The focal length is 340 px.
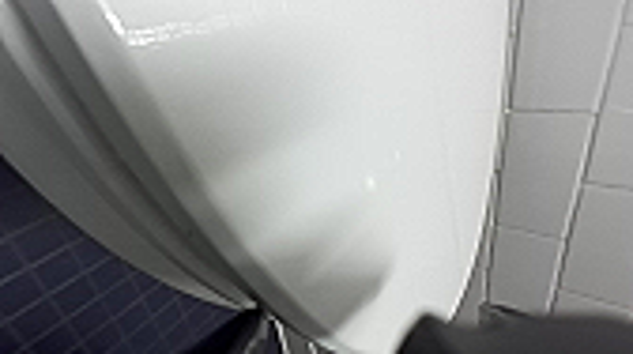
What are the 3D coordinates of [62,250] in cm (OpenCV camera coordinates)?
(-36.3, 9.4, 49.0)

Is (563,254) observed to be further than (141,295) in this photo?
No

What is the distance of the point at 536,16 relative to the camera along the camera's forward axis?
0.325 meters

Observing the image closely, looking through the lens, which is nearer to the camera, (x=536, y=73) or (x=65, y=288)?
(x=536, y=73)

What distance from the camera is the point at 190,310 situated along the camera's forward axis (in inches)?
27.00

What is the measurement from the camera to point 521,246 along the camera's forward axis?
1.343ft

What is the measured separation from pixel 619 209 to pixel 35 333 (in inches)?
29.06

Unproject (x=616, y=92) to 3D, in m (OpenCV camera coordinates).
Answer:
(0.282, -0.087, 0.311)

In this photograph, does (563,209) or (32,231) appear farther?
(32,231)

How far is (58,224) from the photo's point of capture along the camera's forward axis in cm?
48.2

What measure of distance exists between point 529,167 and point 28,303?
66.7cm

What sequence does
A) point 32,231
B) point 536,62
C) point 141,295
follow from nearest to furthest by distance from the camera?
1. point 536,62
2. point 32,231
3. point 141,295

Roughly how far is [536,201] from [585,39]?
0.554ft

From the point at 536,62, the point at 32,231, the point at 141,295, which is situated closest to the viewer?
the point at 536,62

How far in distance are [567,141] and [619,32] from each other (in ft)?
0.338

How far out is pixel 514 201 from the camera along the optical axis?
1.299 feet

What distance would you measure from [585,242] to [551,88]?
172 mm

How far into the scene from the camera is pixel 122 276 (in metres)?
0.565

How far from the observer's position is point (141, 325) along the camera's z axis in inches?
23.75

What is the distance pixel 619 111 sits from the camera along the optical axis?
313 millimetres

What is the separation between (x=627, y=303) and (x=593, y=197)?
0.127 m

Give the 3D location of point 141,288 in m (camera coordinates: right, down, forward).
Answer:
(-0.300, 0.180, 0.594)

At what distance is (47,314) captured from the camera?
1.589 feet
